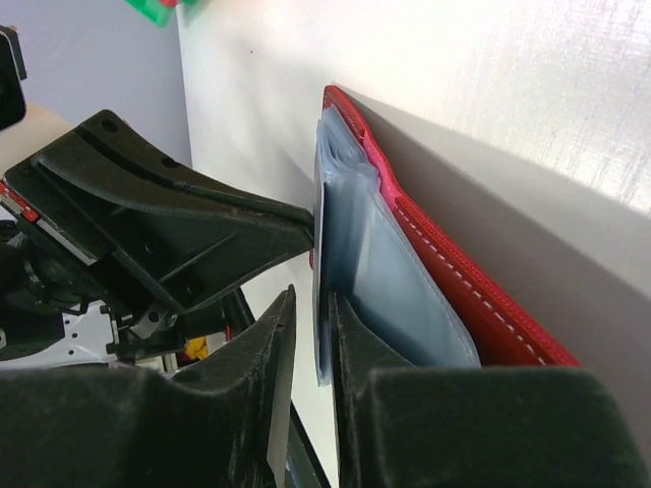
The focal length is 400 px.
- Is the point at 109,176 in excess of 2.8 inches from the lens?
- yes
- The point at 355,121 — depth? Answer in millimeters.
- 146 millimeters
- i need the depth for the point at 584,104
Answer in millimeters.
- 81 millimeters
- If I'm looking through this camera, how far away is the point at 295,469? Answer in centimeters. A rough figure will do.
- 38 centimeters
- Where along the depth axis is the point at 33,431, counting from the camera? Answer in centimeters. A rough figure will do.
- 3 centimeters
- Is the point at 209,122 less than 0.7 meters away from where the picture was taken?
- yes
